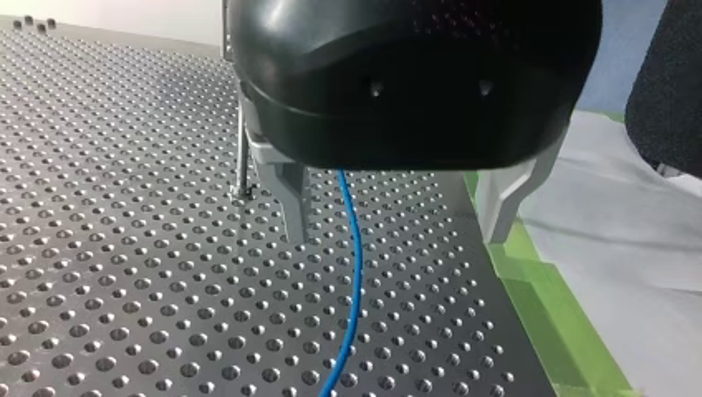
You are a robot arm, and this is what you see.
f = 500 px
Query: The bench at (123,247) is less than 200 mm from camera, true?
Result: no
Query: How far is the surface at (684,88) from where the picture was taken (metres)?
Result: 0.637 m
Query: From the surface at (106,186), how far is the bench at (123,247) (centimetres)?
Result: 8.1 cm
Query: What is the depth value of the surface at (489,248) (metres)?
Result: 0.390 m
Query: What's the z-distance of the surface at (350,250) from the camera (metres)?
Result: 0.358 m
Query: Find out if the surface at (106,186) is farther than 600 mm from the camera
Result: no
